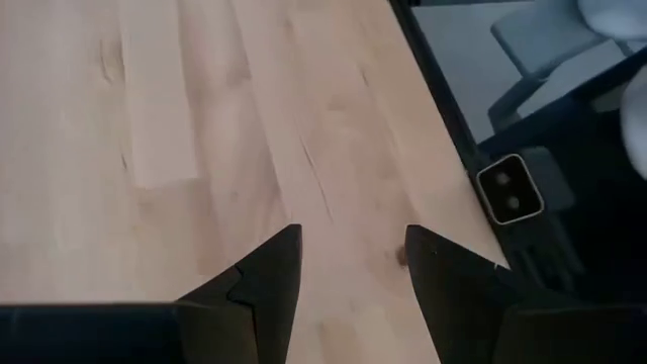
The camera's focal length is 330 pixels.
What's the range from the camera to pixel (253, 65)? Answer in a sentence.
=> From the viewpoint of this photo, pixel (253, 65) is 268 mm away.
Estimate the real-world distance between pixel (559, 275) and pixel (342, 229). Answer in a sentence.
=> The vector from pixel (559, 275) to pixel (342, 229) has a length of 155 mm.
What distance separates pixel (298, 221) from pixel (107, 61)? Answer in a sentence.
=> The straight-line distance between pixel (298, 221) and pixel (107, 61) is 191 mm.
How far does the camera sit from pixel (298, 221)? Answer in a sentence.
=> Pixel (298, 221) appears at a camera distance of 228 mm.
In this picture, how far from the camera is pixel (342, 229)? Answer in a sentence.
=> Pixel (342, 229) is at a depth of 231 mm.
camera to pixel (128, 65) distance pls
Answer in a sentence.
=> The depth of pixel (128, 65) is 248 mm.
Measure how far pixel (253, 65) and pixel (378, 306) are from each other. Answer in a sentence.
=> Measured point to point, pixel (253, 65) and pixel (378, 306) are 209 mm apart.
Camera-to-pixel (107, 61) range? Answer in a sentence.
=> Pixel (107, 61) appears at a camera distance of 247 mm.
